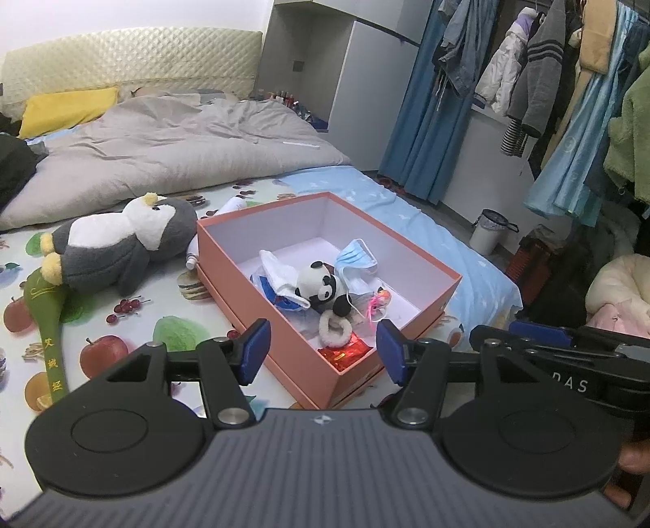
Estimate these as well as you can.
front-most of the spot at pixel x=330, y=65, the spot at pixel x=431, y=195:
spot at pixel x=330, y=65
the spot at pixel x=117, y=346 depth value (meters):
0.36
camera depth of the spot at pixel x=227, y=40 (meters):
1.56
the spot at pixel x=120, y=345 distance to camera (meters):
0.36
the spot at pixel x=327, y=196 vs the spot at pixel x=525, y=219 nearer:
spot at pixel x=327, y=196
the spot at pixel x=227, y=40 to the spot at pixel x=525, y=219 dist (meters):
2.46
